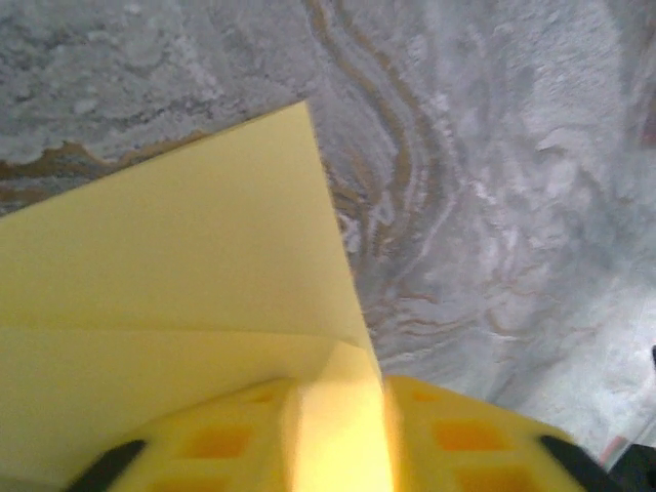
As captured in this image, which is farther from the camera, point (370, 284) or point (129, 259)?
point (370, 284)

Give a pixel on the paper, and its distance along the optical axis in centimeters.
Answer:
(175,267), 6.9 centimeters

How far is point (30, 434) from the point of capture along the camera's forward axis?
0.063 metres

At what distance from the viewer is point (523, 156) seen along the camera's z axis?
134 mm

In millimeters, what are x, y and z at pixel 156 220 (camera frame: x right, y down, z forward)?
(-29, -4, 65)

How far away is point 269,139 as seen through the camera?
2.92 inches

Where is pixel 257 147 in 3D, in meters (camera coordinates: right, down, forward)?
(-0.014, -0.018, 0.073)

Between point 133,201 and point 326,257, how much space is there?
42mm

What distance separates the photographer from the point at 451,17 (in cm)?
9.7

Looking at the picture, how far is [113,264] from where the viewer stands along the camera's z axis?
0.063 meters

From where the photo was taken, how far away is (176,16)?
0.061 m

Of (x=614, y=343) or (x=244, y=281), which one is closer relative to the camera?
(x=244, y=281)

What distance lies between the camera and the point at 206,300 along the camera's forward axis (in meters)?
0.074

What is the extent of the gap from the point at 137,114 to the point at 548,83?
128 millimetres

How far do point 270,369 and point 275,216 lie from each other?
34 millimetres

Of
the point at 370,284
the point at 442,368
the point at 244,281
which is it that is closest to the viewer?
the point at 244,281

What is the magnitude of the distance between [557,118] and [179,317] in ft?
0.461

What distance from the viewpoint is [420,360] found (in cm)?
12.8
